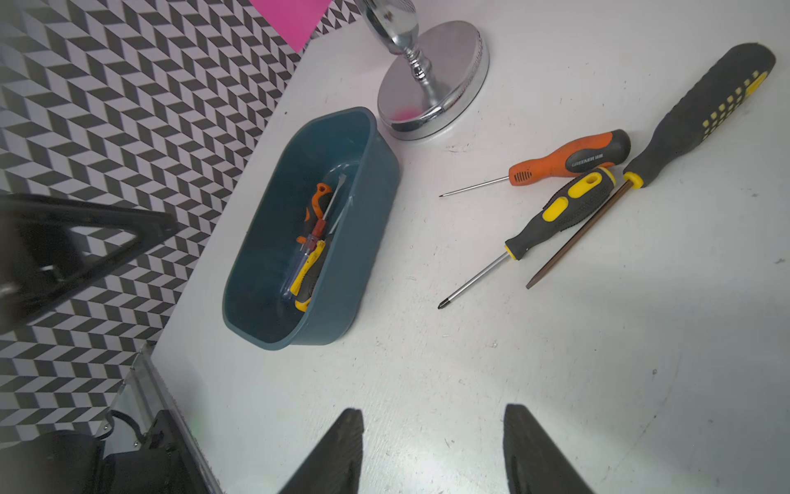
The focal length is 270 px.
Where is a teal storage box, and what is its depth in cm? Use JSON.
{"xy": [367, 239], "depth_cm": 27.4}
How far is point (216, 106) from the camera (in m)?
0.514
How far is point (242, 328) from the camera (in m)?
0.261
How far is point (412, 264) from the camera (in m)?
0.266
